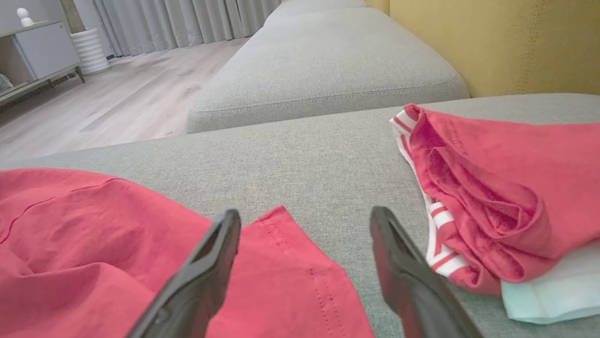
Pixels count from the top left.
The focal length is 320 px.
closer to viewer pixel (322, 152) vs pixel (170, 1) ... pixel (322, 152)
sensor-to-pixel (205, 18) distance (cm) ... 341.1
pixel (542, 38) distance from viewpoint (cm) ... 47.5
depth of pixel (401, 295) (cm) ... 7.7
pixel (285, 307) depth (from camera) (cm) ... 14.4
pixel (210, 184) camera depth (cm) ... 27.8
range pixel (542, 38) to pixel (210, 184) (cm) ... 51.6
